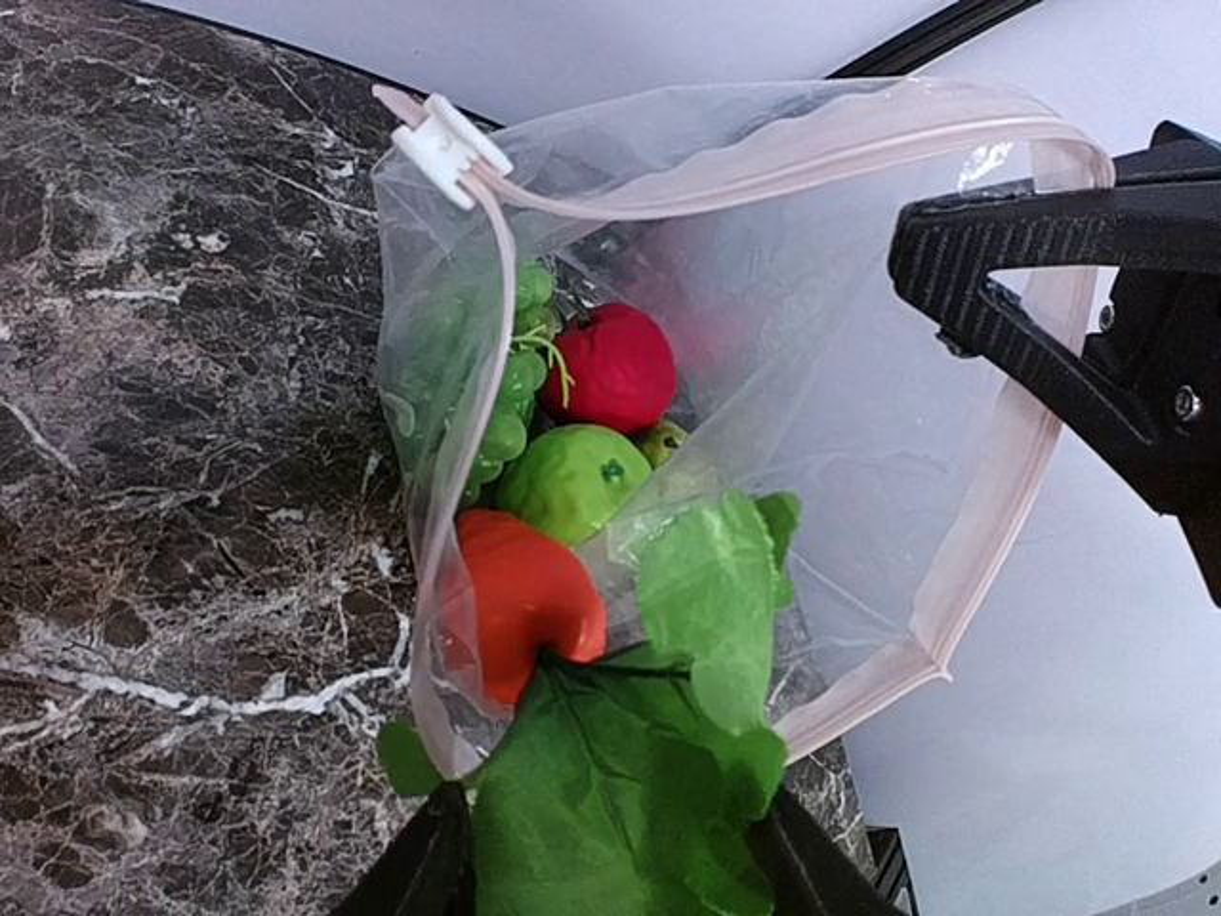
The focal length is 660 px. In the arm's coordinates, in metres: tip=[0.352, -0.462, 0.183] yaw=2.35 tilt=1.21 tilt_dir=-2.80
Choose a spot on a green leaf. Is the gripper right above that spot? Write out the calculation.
Green leaf: at (617, 806)
Where the gripper would land: (609, 807)
Gap right in the image ~ -0.008 m
Gap up in the image ~ 0.000 m
Image right, in the arm's axes = (cos(yaw), sin(yaw)) = (cos(2.35), sin(2.35)) = (-0.703, 0.711)
Image up, in the arm's axes = (-sin(yaw), cos(yaw)) = (-0.711, -0.703)
Move = gap right * image right + gap up * image up = -0.008 * (-0.703, 0.711) + 0.000 * (-0.711, -0.703) = (0.006, -0.006) m
New position = tip + move = (0.352, -0.462) + (0.006, -0.006) = (0.358, -0.468) m
Distance to move = sqrt(0.006**2 + (-0.006)**2) = 0.008 m
Lined up (within 0.02 m)? 0.008 < 0.02, so yes
